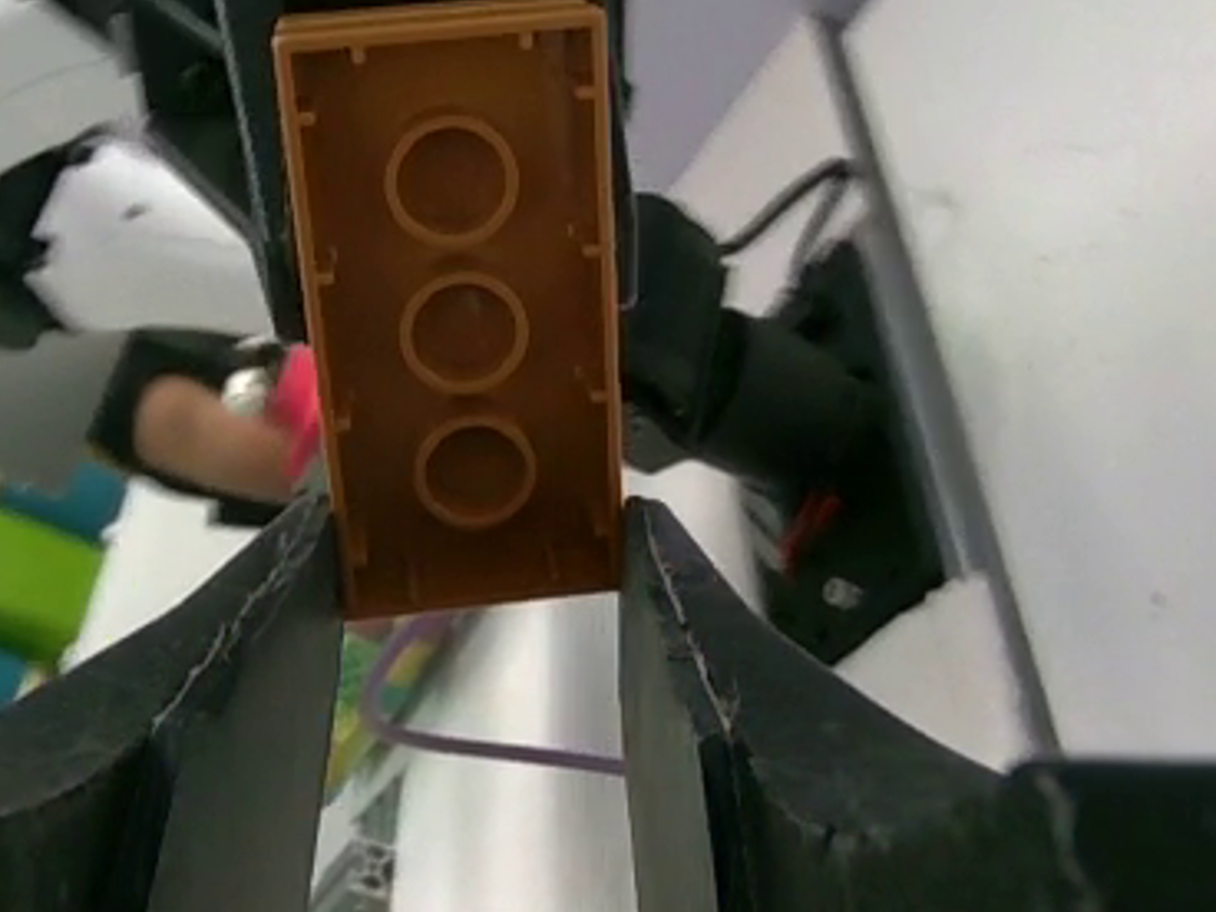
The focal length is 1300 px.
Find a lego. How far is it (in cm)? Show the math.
Location: (447, 130)
Edges: (308, 321), (616, 286)
Apparent span = sqrt((616 - 308)^2 + (321 - 286)^2) = 310 px
Real span: about 3.1 cm
Depth = focal length * real span / apparent span = 1300 * 3.1 / 310 = 13.0 cm
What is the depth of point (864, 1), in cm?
71.4
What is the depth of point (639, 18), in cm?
73.2
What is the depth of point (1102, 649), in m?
0.367
